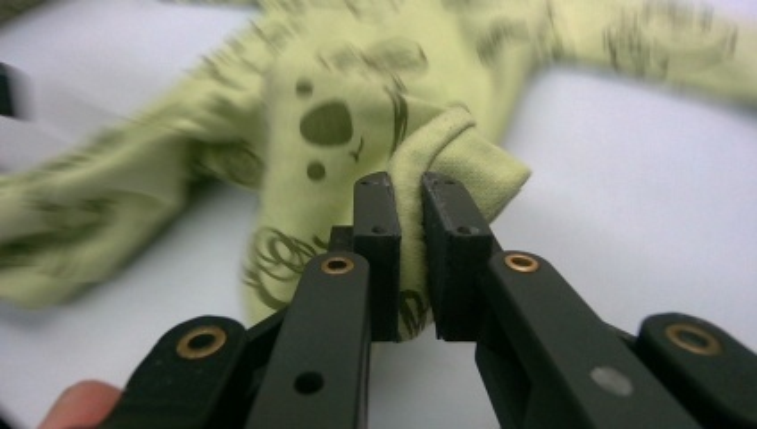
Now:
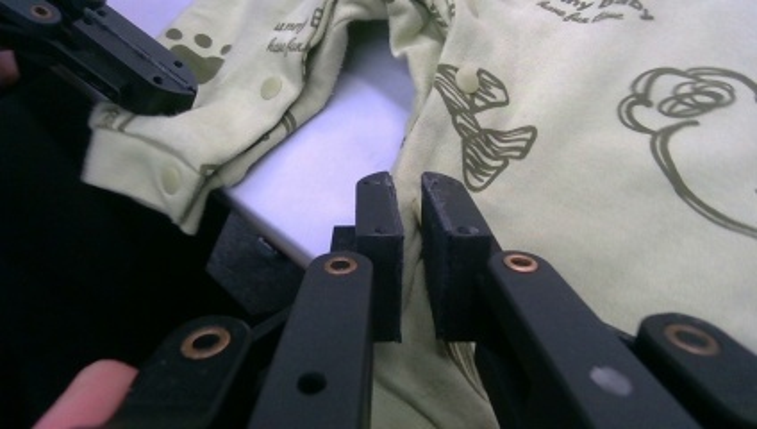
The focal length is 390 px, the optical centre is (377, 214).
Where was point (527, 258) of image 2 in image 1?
on the gripper
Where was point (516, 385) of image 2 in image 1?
on the gripper
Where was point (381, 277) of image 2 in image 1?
on the gripper
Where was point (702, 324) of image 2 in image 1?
on the gripper
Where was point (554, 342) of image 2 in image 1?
on the gripper
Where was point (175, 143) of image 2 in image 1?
out of view
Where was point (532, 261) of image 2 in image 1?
on the gripper
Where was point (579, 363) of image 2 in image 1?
on the gripper
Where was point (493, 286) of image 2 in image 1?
on the gripper
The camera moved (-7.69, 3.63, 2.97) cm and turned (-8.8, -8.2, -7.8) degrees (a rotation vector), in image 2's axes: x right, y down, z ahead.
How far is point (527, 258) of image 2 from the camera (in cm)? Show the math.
In image 1: it moves with the camera, so can't triangulate
Estimated depth: about 7.6 cm
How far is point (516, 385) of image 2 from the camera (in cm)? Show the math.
In image 1: it moves with the camera, so can't triangulate
Estimated depth: about 6.7 cm
